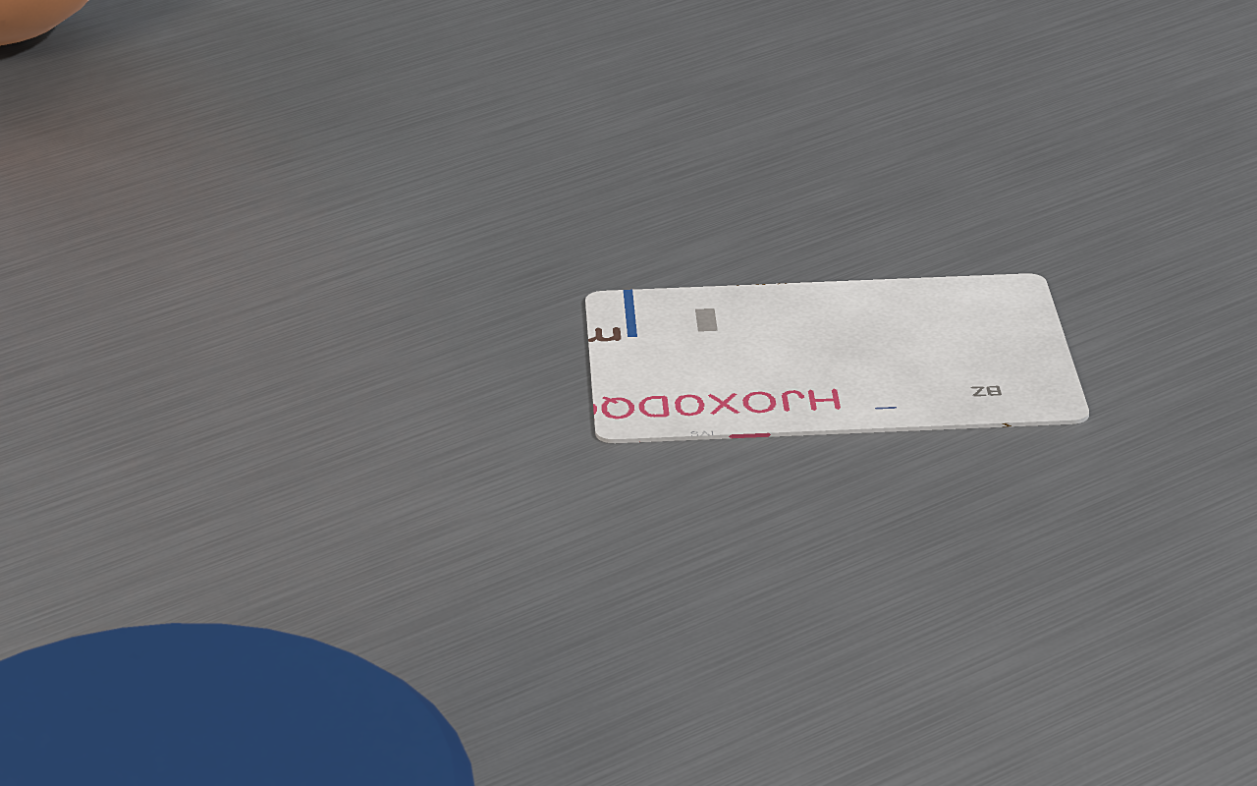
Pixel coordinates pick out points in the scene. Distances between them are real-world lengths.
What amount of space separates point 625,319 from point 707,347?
0.73 inches

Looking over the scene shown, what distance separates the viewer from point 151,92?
0.702m

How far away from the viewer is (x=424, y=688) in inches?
20.16

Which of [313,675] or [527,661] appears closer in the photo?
[313,675]

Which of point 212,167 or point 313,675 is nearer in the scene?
point 313,675

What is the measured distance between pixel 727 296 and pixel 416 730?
0.958 feet

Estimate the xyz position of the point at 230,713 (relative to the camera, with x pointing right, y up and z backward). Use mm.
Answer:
(-40, -32, -336)

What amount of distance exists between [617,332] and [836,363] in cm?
4.1

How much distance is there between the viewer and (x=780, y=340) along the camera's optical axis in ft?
1.977

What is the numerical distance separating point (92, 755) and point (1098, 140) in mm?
383

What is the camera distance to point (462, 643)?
523mm

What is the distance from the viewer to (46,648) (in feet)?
1.137

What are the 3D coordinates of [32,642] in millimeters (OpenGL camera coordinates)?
(-94, -39, -525)

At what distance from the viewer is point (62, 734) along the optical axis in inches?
13.12

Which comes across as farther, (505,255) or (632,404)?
(505,255)

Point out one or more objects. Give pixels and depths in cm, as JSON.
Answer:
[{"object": "card", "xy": [829, 359], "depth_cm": 59.6}]

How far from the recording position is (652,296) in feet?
2.028

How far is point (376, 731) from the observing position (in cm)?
33.3
